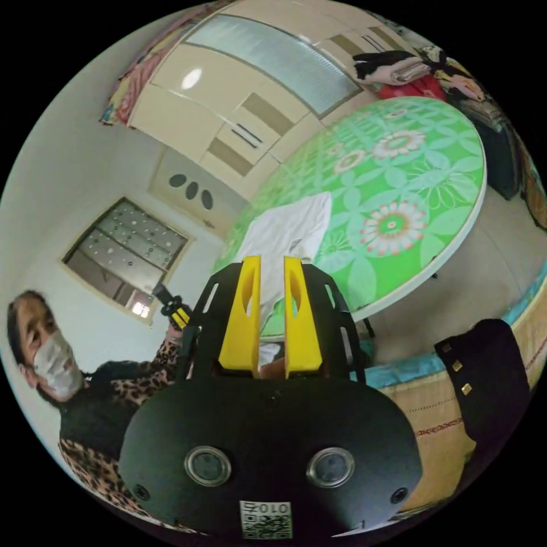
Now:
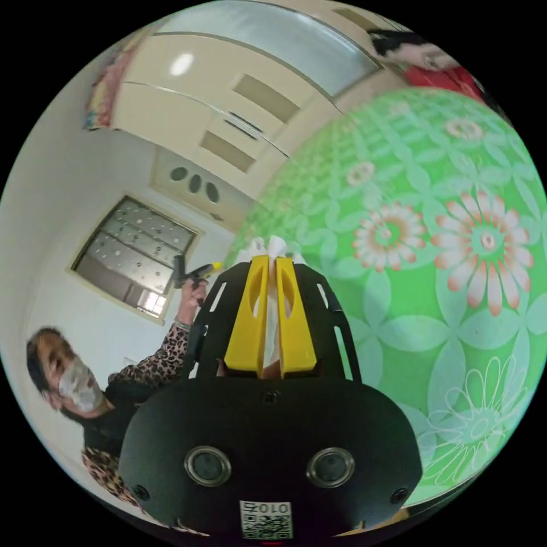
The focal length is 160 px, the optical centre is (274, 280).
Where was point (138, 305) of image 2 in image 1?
[127, 304]
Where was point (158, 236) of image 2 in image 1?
[151, 238]
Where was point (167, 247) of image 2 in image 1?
[159, 249]
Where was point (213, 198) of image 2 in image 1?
[207, 205]
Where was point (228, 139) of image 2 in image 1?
[231, 147]
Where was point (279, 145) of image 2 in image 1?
[273, 154]
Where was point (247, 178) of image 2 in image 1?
[244, 181]
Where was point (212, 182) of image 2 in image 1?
[208, 190]
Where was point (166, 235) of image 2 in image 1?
[159, 238]
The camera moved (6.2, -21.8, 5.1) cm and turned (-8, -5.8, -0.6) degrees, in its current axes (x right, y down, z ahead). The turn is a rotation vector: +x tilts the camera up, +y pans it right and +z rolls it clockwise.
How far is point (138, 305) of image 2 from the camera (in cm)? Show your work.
In image 1: (127, 304)
Lens distortion: too large to triangulate
Depth ≈ 127.8 cm
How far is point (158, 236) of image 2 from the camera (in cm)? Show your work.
In image 1: (151, 238)
Lens distortion: too large to triangulate
Depth ≈ 154.9 cm
